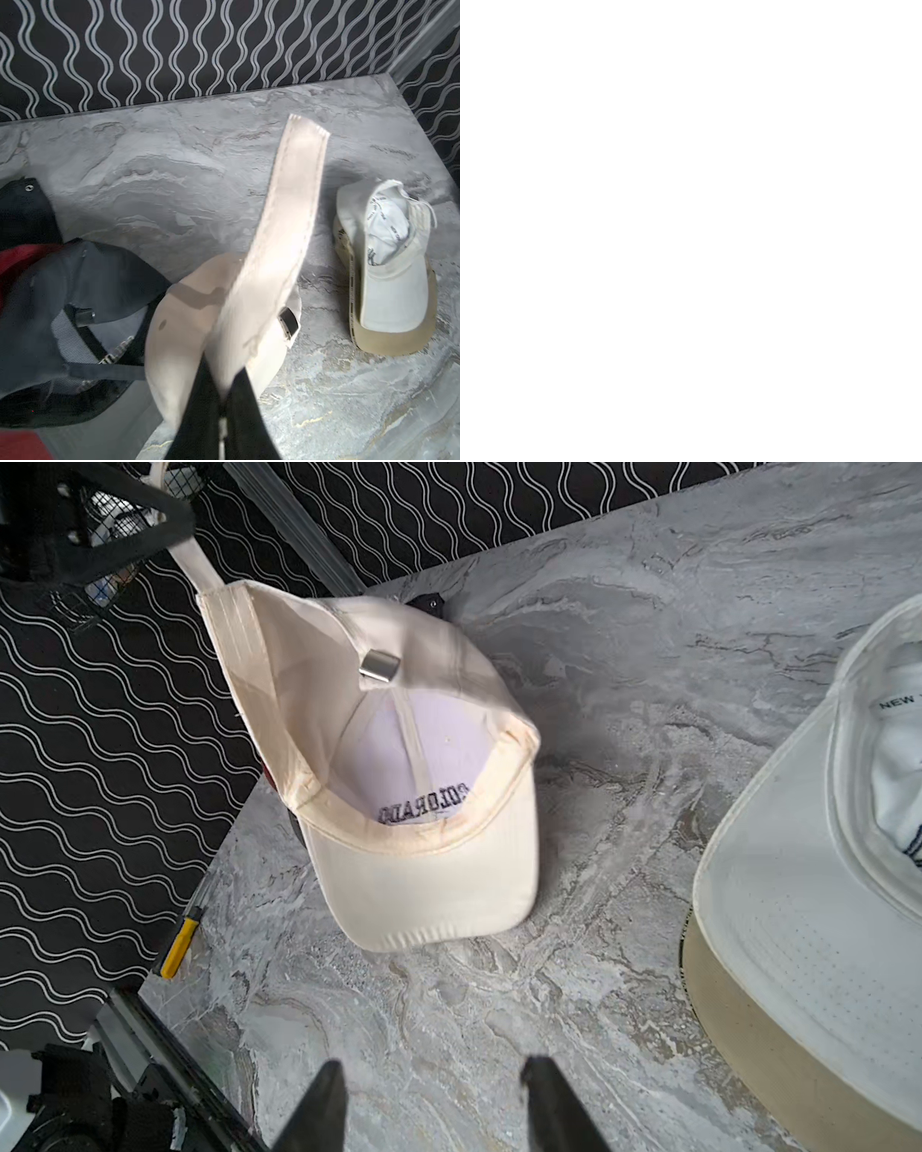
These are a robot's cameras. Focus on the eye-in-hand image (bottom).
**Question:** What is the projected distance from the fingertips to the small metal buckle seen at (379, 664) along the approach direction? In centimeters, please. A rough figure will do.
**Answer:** 29 cm in the pointing direction.

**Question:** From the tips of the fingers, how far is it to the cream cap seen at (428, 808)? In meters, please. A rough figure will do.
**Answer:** roughly 0.30 m

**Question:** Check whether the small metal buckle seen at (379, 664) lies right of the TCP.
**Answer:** Nope

